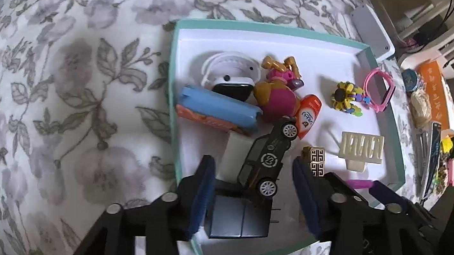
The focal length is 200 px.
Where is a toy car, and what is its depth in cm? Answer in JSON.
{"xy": [258, 175], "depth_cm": 12.3}
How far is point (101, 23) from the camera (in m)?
0.167
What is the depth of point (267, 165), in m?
0.126
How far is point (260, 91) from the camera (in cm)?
16.9
